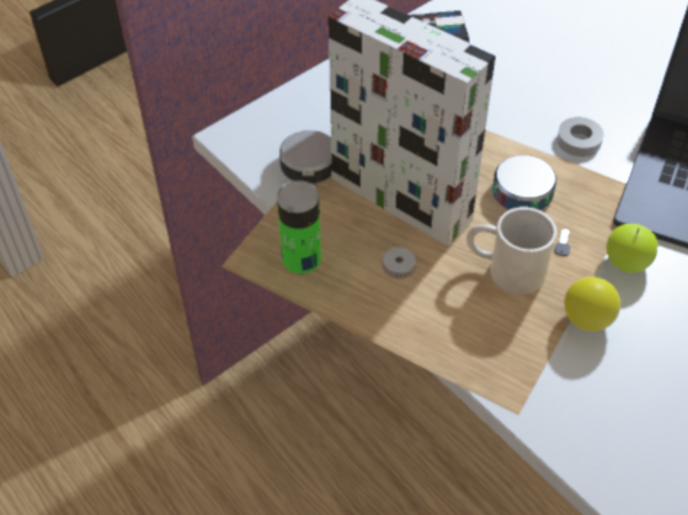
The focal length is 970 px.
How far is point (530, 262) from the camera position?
48.30 inches

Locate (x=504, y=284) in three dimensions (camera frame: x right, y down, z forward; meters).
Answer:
(0.206, 0.034, 1.276)

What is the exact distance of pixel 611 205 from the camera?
1373 millimetres

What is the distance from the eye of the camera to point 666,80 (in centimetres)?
143.9

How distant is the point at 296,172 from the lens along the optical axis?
138.1 centimetres

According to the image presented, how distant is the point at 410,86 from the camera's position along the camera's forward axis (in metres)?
1.163

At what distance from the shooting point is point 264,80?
170.0cm

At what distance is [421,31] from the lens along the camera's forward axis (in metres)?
1.156

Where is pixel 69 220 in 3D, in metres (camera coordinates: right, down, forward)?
(-0.730, -0.098, 2.528)

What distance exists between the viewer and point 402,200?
1327mm

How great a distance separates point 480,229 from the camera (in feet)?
4.102

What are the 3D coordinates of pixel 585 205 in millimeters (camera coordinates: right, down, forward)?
(335, -73, 1373)
